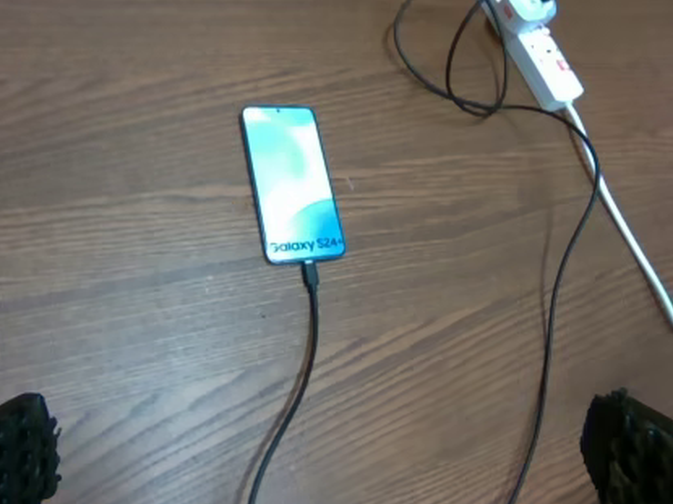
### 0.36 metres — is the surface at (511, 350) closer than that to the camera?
no

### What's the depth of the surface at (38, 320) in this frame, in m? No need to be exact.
About 0.38 metres.

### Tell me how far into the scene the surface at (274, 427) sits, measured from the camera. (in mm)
I'd estimate 414 millimetres.

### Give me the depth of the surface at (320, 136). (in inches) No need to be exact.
About 20 inches.

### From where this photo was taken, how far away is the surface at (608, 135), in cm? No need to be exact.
Close to 70 centimetres.

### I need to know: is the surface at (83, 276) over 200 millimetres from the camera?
yes

